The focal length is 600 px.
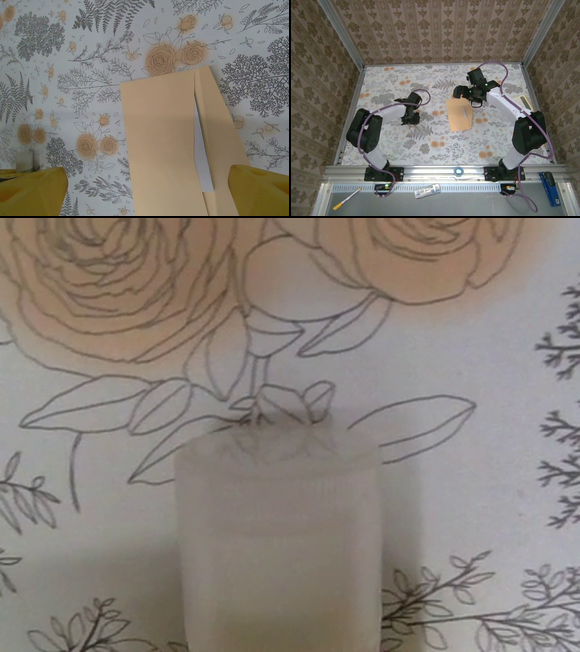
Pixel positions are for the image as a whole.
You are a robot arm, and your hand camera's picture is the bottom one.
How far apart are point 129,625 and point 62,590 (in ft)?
0.039

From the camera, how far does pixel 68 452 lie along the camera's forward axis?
0.284ft

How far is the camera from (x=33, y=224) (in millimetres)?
80

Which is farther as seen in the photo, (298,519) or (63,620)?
(63,620)

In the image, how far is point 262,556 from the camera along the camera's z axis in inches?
2.52

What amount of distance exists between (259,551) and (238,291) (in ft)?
0.122

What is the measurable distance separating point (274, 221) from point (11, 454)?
0.050m

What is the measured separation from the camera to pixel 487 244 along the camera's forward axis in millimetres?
81

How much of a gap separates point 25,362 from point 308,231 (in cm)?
4.3

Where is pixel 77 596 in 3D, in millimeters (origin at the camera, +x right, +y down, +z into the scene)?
(-34, 25, 91)

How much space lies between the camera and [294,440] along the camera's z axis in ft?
0.239

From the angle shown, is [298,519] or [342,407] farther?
[342,407]

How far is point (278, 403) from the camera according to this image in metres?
0.085

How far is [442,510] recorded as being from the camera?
89 millimetres

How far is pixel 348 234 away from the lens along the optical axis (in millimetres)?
81

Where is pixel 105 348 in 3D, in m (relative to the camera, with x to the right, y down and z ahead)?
(-0.026, -0.012, 0.084)

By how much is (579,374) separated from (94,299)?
6.8 centimetres

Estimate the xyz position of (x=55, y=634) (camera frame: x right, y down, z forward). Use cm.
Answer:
(-3.8, 3.2, 9.3)

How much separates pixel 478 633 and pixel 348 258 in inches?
2.37

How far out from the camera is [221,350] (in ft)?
0.275
